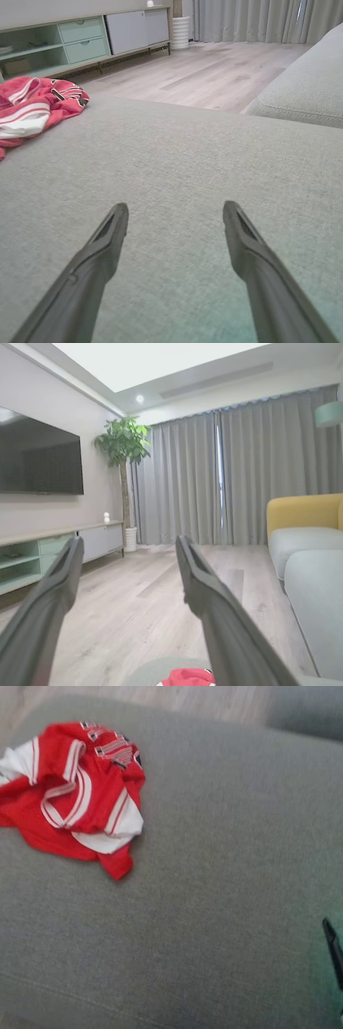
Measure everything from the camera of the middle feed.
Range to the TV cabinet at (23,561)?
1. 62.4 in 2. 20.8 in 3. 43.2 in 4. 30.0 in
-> 1. 62.4 in
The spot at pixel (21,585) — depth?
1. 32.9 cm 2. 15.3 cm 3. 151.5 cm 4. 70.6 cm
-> 3. 151.5 cm
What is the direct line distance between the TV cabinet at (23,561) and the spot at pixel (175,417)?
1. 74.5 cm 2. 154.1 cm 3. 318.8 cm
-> 3. 318.8 cm
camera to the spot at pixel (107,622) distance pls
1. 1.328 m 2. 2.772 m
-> 1. 1.328 m
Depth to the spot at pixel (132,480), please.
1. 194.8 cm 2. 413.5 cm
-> 2. 413.5 cm
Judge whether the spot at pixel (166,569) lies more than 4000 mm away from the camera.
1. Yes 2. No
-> 2. No
